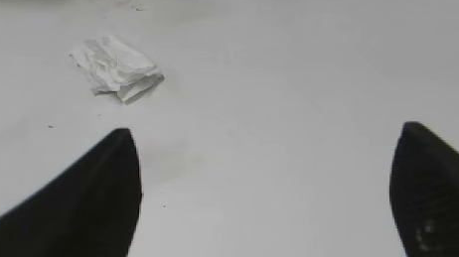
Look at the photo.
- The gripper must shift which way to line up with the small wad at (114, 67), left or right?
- Left
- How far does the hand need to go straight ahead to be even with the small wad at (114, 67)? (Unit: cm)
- Approximately 24.8 centimeters
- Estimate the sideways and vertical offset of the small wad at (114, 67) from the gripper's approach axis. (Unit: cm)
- Left: 11.5 centimeters / down: 8.6 centimeters
